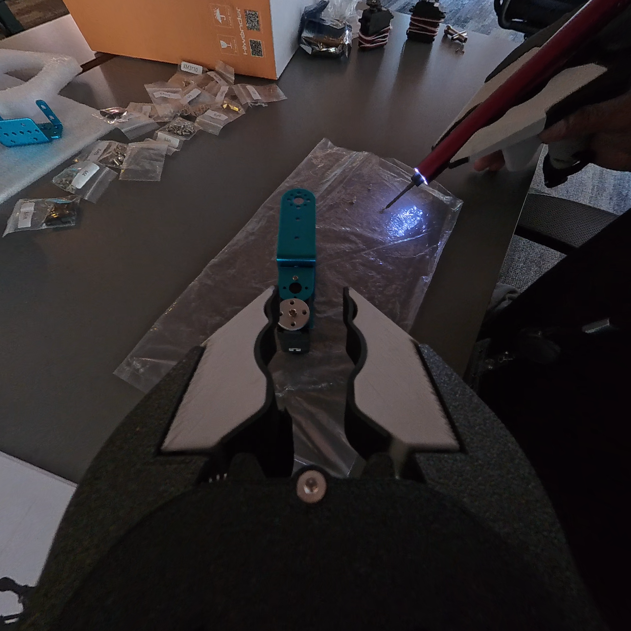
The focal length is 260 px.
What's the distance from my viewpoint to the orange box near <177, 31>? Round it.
34 cm or so.
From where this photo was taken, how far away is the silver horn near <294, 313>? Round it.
About 16 cm from the camera.
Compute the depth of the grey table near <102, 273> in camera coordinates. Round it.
Close to 22 cm.
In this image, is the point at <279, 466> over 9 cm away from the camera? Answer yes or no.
Yes.
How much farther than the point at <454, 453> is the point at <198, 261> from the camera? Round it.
The point at <198, 261> is farther by 17 cm.
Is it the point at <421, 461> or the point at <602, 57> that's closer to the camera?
Closer: the point at <421, 461>
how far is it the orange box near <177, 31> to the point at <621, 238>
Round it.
~53 cm
